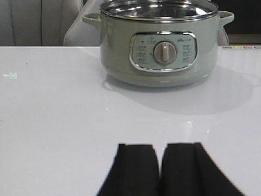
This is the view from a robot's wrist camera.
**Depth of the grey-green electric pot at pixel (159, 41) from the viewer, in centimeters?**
approx. 55.5 centimeters

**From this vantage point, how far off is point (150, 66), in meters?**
approx. 0.573 meters

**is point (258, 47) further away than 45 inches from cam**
no

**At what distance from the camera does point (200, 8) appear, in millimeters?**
approx. 629 millimeters

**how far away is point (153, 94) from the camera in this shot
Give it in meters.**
approx. 0.610 meters

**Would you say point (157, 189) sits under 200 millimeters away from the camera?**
yes

